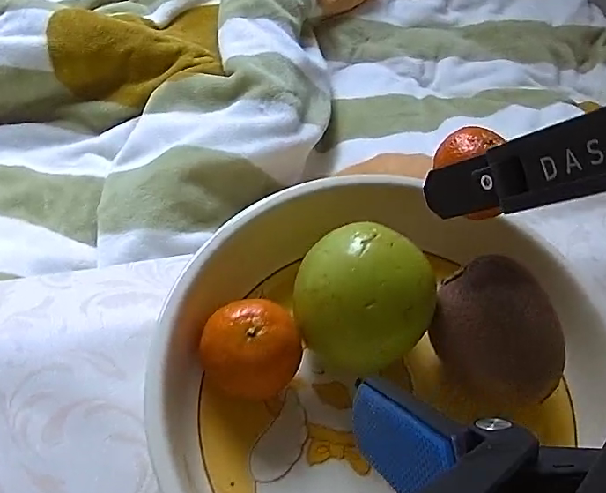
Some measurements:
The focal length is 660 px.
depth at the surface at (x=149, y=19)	65 centimetres
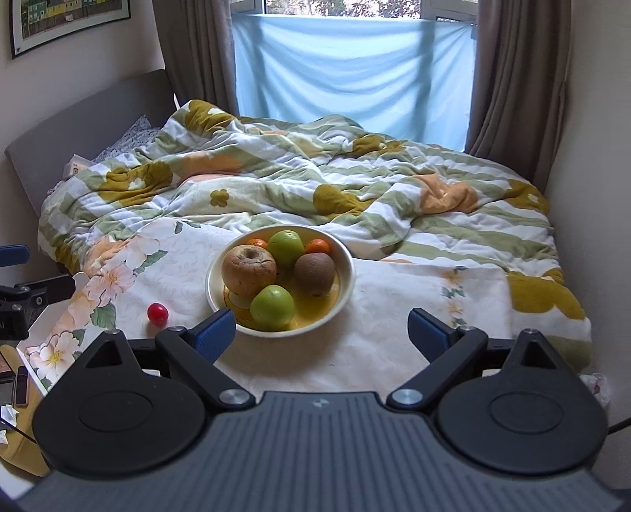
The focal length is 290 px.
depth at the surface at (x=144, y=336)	33 centimetres
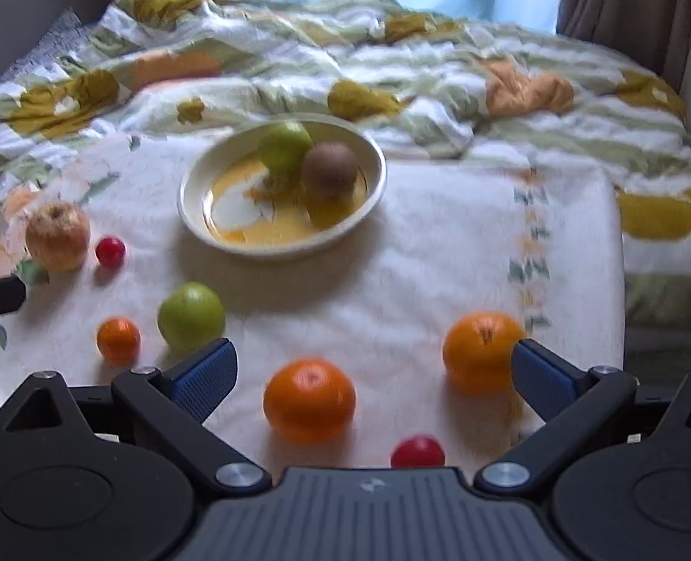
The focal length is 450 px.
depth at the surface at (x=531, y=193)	41 centimetres
